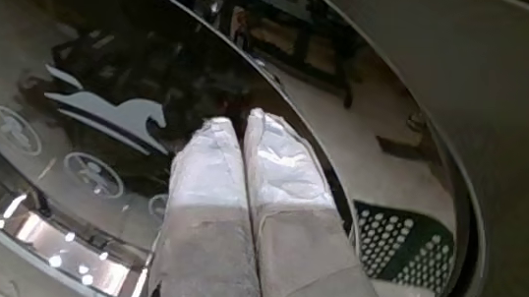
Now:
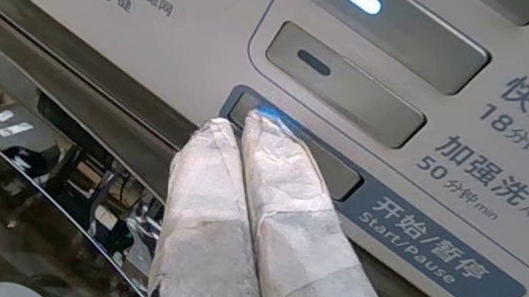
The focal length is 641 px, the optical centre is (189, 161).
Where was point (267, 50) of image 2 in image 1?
out of view
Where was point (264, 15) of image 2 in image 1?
out of view
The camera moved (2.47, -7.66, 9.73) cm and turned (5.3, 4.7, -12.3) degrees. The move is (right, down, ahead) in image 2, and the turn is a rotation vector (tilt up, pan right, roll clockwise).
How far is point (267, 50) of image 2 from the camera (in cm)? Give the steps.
Same point in image 1: out of view, so can't triangulate
Depth ≈ 11.3 cm
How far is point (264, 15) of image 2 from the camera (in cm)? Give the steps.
Same point in image 1: out of view, so can't triangulate
Depth ≈ 11.2 cm
